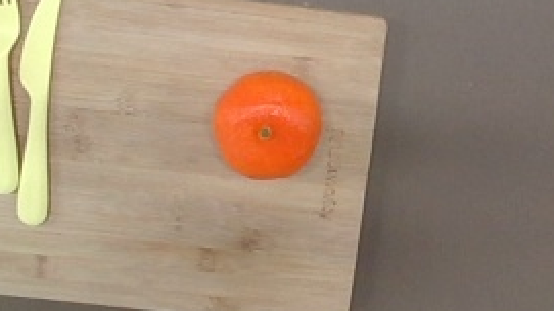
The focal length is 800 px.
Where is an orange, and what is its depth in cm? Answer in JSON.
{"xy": [266, 115], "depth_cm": 51.7}
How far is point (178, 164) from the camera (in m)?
0.58
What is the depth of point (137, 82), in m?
0.56
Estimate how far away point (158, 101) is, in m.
0.57
